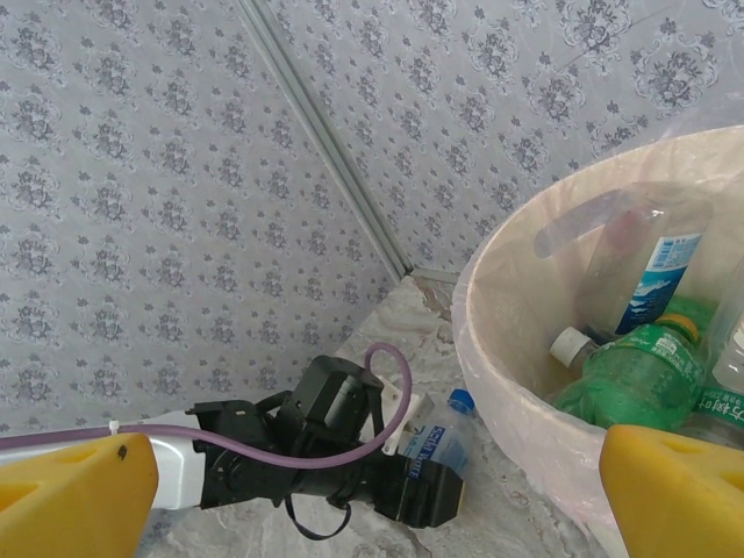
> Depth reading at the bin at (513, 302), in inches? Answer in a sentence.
In this image, the depth of the bin is roughly 14.1 inches.
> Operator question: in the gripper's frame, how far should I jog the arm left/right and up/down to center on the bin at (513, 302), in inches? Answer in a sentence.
To center the bin at (513, 302) on the tool axis, the gripper moves 4.3 inches to the right and 3.9 inches down.
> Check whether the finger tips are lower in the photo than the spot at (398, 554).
No.
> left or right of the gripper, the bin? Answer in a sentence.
Measured against the claw, the bin lies right.
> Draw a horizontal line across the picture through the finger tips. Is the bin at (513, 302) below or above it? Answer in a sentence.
In the picture, the bin at (513, 302) is above the finger tips.
